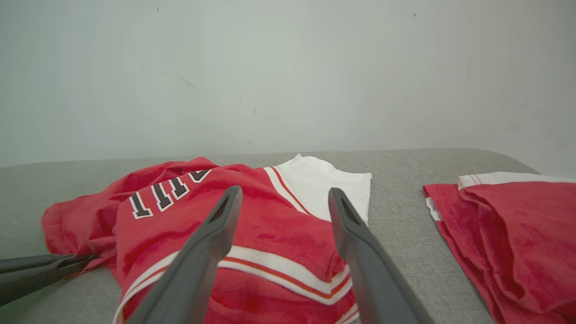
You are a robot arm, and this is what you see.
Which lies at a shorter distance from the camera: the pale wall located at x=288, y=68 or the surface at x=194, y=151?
the pale wall located at x=288, y=68
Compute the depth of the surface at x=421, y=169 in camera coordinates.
around 11.7 in
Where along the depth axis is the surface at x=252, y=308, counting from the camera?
around 5.6 in
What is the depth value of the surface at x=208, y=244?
around 3.0 in
